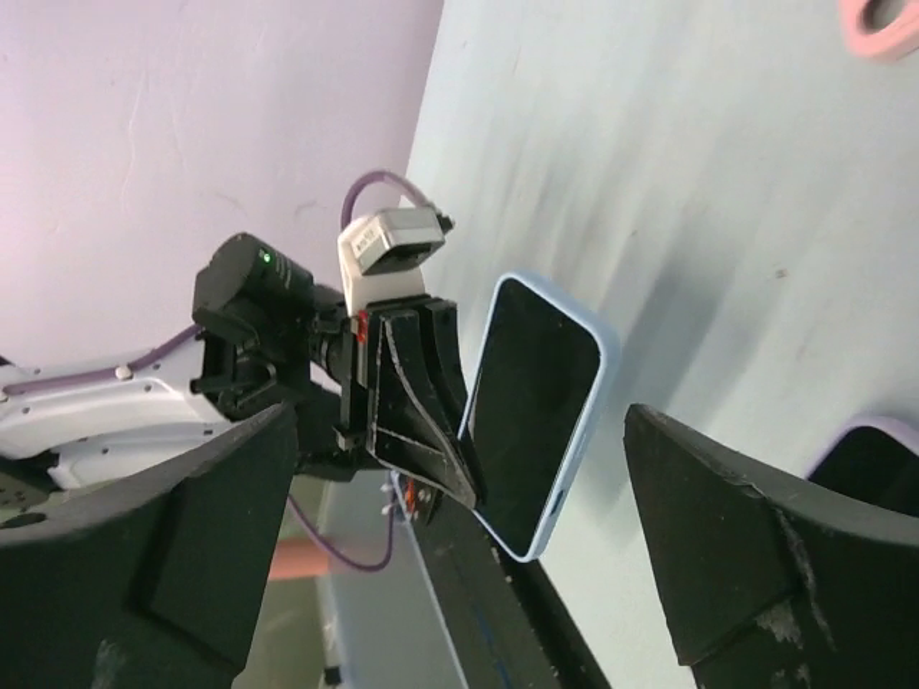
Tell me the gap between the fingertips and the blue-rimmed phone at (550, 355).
That's about 9.7 cm.

